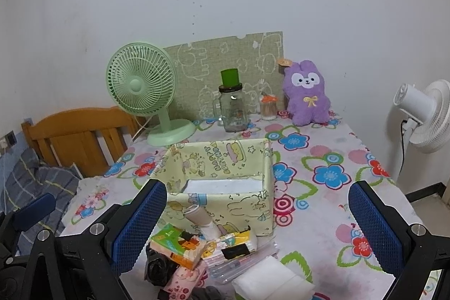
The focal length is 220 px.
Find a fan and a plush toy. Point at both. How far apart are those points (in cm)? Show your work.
Fan: at (140, 73), depth ≈ 50.8 cm
Plush toy: at (303, 83), depth ≈ 66.3 cm
Gap in the image plane ≈ 44.6 cm
Depth gap = 66.3 − 50.8 = 15.5 cm
Total distance = √(gap in the image plane² + depth gap²) = √(44.6² + 15.5²) = 47.2 cm
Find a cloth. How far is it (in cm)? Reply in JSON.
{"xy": [317, 160], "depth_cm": 48.0}
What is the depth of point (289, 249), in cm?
28.0
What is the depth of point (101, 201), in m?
0.391
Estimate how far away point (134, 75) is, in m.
0.505
